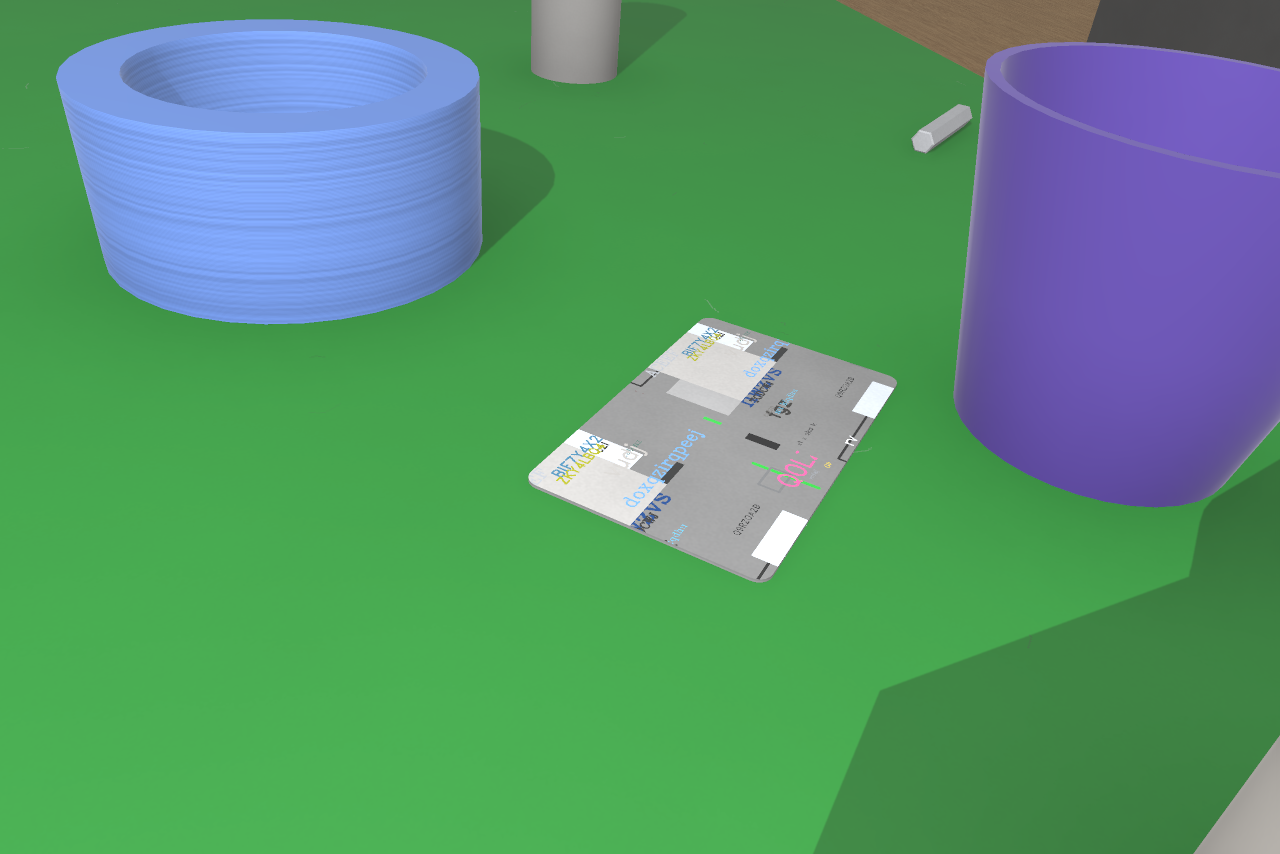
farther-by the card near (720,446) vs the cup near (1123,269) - 38 mm
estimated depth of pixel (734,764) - 145 mm
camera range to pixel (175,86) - 270 mm
